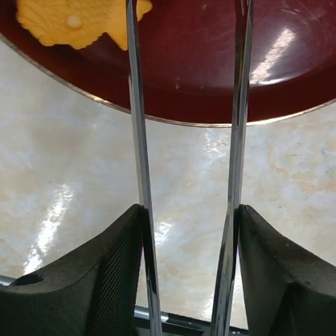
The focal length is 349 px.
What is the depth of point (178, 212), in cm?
27.5
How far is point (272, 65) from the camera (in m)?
0.21
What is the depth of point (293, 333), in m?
0.07
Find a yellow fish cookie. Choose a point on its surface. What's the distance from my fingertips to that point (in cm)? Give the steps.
Where the fingertips would meet: pixel (190, 213), depth ≈ 14.9 cm
Yellow fish cookie: pixel (64, 12), depth ≈ 16.5 cm
Ahead = object depth - fingertip depth = 16.5 - 14.9 = 1.6 cm
Right of the fingertips ≈ -6.0 cm
Down from the fingertips ≈ -9.4 cm
Straight-line distance = sqrt(ahead^2 + right^2 + down^2) = sqrt(1.6^2 + (-6.0)^2 + (-9.4)^2) = 11.3 cm
